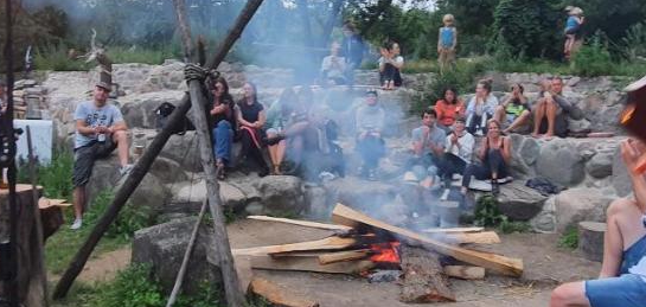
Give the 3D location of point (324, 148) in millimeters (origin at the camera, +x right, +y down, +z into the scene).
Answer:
(47, -68, 9376)

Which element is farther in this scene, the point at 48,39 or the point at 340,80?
the point at 48,39

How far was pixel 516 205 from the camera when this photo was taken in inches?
313

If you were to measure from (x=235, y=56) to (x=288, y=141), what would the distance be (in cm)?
589

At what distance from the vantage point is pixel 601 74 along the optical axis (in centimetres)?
1106

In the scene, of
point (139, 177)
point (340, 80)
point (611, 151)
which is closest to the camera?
point (139, 177)

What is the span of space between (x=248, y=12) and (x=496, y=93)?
8357 millimetres

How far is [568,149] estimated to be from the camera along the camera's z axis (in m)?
8.47

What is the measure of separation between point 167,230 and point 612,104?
728 centimetres

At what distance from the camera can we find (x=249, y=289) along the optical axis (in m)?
5.04

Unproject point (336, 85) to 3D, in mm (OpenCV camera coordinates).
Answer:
(282, -1256, 12482)

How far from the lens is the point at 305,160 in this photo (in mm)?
9267

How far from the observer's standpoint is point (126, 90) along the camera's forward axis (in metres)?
14.5

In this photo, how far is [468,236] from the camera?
6.72m

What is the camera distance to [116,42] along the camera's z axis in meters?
18.4

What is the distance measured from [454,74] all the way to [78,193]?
23.9ft

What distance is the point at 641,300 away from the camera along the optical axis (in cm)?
322

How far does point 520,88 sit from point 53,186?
22.8 feet

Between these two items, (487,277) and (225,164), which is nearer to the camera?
(487,277)

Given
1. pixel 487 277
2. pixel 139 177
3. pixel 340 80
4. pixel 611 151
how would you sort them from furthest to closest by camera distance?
pixel 340 80 → pixel 611 151 → pixel 487 277 → pixel 139 177

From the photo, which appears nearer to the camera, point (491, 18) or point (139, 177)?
point (139, 177)

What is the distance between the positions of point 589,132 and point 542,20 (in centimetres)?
553

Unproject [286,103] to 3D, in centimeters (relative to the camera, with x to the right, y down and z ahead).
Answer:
(-50, -73, 993)
